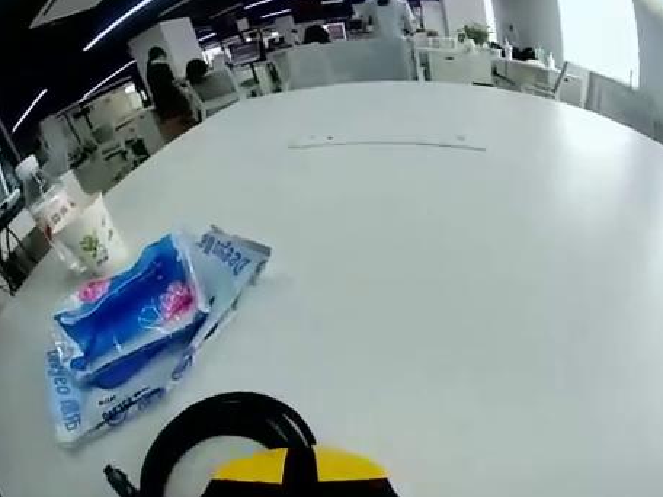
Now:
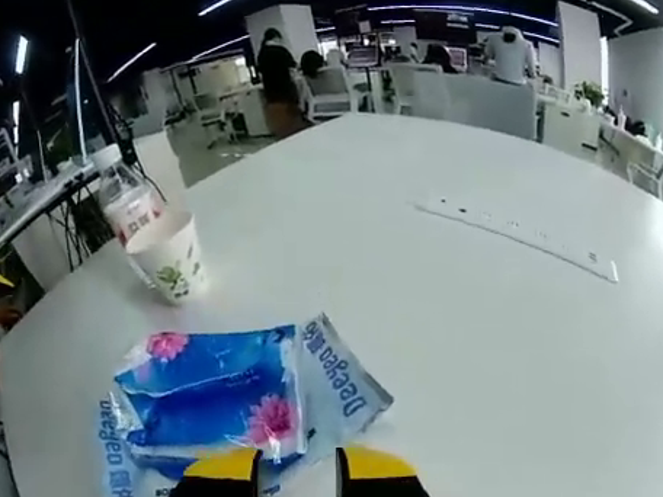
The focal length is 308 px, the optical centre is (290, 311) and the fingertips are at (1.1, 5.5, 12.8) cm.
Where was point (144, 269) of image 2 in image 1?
[69, 246]
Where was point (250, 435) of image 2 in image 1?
[162, 317]
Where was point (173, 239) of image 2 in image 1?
[87, 211]
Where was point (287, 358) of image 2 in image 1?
[178, 243]
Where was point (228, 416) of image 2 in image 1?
[144, 310]
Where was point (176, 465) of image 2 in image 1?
[111, 371]
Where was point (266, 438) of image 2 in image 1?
[175, 314]
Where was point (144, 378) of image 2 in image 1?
[78, 311]
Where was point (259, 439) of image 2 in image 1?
[169, 317]
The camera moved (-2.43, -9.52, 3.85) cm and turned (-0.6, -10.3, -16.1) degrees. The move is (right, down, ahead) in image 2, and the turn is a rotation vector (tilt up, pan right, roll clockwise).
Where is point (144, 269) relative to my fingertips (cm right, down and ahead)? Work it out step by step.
Same point in image 1: (69, 246)
Lens distortion: too large to triangulate
Estimated depth ~ 27.2 cm
Right of the camera ~ -14.1 cm
Down from the camera ~ -4.1 cm
Offset = (right, down, depth) - fingertips = (-14.1, -4.1, 27.2) - (1.1, 5.5, 12.8) = (-15.2, -9.6, 14.4) cm
If I closed now, would that point be between the fingertips? no
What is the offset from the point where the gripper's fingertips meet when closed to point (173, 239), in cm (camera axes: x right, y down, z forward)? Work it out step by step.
Same point in image 1: (87, 211)
Lens distortion: too large to triangulate
Estimated depth ~ 25.7 cm
Right of the camera ~ -10.5 cm
Down from the camera ~ -6.5 cm
Offset = (right, down, depth) - fingertips = (-10.5, -6.5, 25.7) - (1.1, 5.5, 12.8) = (-11.6, -12.0, 12.9) cm
If I closed now, would that point be between the fingertips? no
